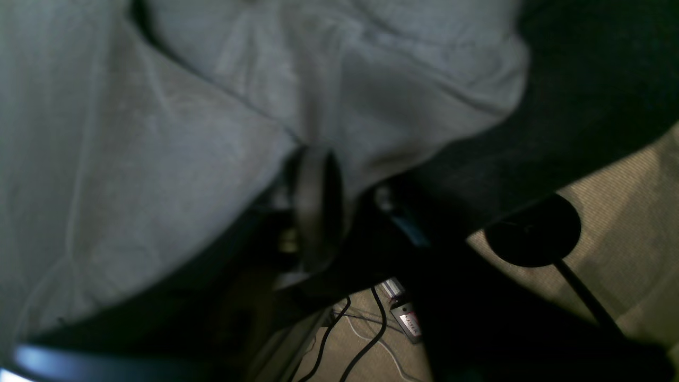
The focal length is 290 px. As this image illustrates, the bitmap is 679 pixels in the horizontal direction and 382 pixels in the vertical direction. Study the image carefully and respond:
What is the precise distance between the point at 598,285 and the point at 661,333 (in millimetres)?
177

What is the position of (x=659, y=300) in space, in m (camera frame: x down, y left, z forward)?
(0.249, -0.729, 0.650)

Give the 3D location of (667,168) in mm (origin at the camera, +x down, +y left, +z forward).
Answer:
(-48, -683, 594)

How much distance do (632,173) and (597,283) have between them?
266 millimetres

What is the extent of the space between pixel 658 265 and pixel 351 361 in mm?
860

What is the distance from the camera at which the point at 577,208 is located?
66.5cm

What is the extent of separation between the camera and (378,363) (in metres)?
0.949

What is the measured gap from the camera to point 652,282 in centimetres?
64.7

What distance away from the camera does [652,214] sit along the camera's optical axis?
24.40 inches

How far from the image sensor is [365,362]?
3.163 feet

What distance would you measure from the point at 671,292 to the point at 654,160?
30.9 cm

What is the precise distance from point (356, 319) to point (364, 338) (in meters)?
0.073

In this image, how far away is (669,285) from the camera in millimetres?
638

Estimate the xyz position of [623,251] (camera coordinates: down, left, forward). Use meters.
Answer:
(0.137, -0.646, 0.654)

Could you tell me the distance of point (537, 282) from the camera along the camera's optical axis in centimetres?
73.0

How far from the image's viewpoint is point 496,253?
0.747m

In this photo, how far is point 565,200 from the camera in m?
0.669
